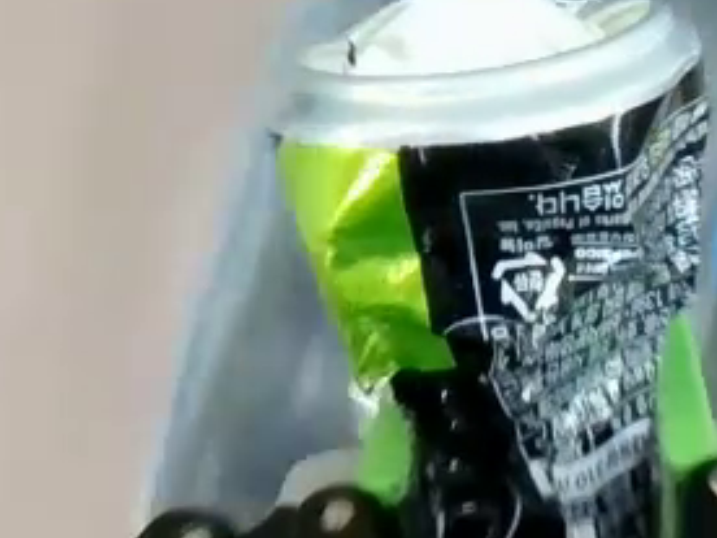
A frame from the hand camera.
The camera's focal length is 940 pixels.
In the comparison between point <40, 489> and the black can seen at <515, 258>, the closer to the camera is the black can seen at <515, 258>.
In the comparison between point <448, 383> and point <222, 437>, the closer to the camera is point <448, 383>.
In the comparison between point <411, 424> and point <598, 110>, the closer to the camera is point <598, 110>.
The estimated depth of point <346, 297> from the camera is 0.12 m.
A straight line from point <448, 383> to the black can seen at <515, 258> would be 0.02 m long.
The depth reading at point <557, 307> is 0.11 m.
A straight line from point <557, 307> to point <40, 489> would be 0.37 m long.
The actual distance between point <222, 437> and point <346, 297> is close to 0.26 m.
